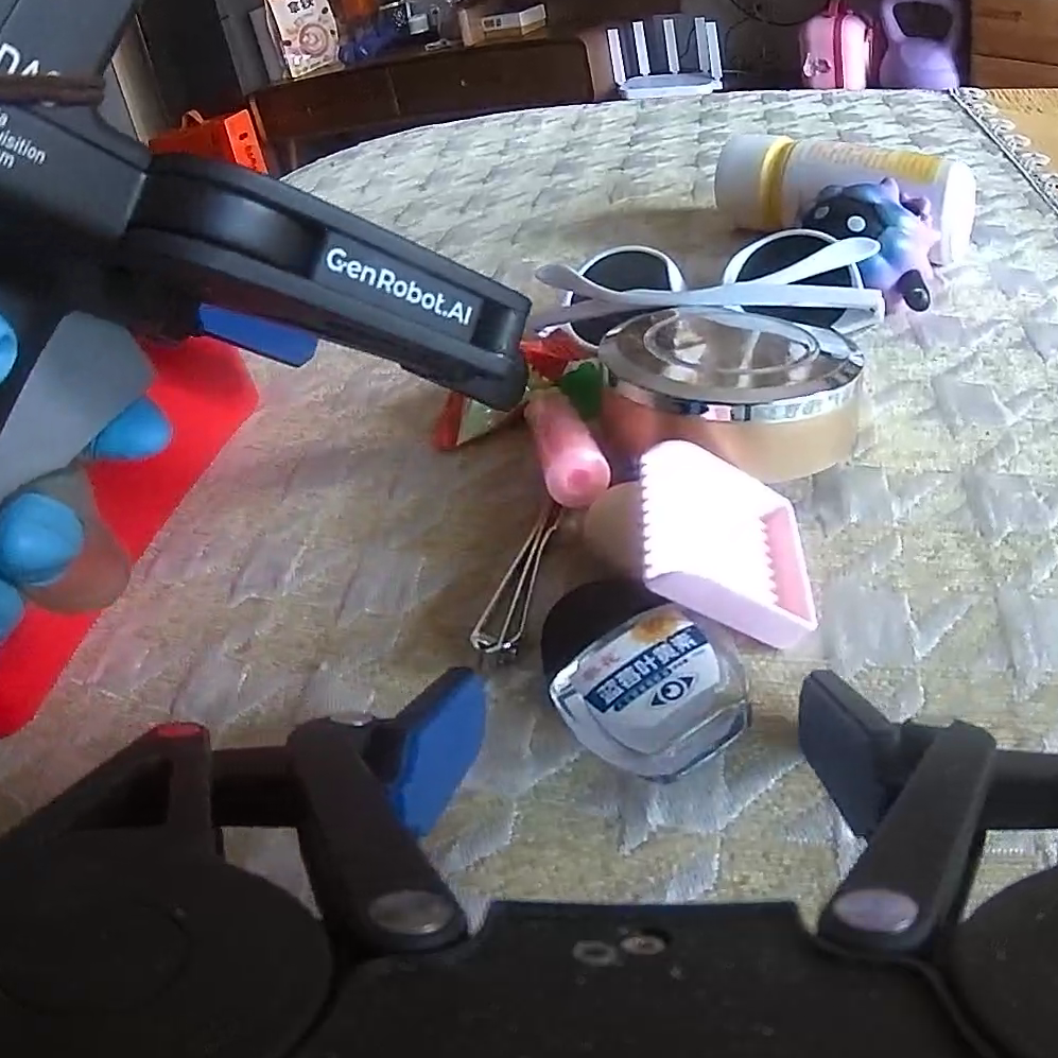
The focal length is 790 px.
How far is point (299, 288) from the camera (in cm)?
12.5
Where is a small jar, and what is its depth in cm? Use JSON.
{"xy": [647, 683], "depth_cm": 15.7}
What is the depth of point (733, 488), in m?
0.19
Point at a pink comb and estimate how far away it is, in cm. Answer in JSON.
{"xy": [724, 549], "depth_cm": 17.4}
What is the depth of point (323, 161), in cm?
51.0
